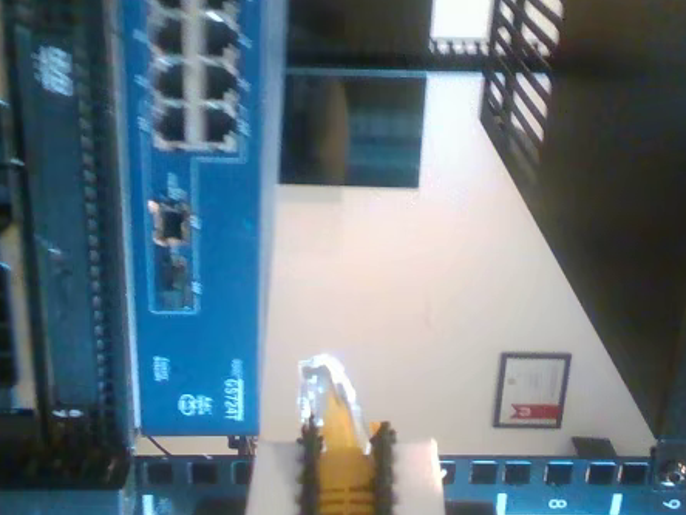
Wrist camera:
Is the spot at pixel [414, 324] in front of the spot at pixel [634, 0], as seen from the camera? (yes/no) -> no
Is the spot at pixel [597, 62] located more distant from the camera compared to the blue switch at [198, 124]? (yes/no) -> yes
In terms of distance from the camera, by what margin does the spot at pixel [390, 129] exceed the spot at pixel [204, 212] in cm? -> Around 251.6 centimetres, I think.
